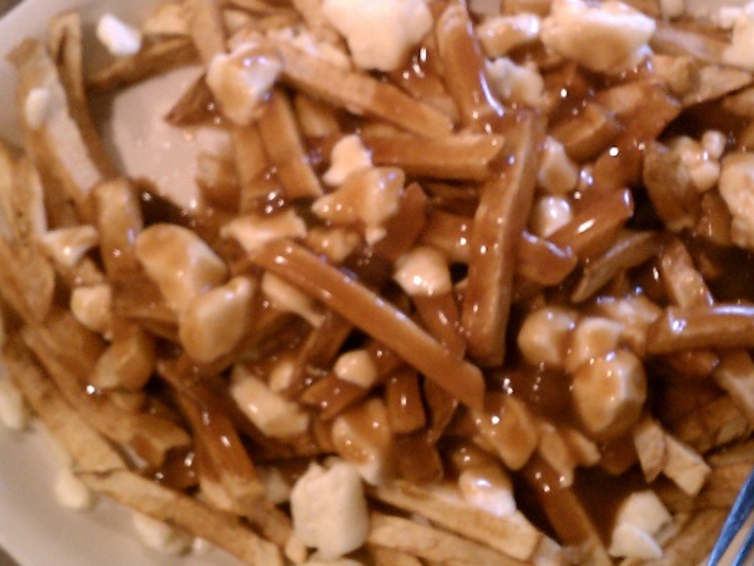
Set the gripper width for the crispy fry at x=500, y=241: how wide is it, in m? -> 0.012 m
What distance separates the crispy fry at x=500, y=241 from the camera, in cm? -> 24.5 cm
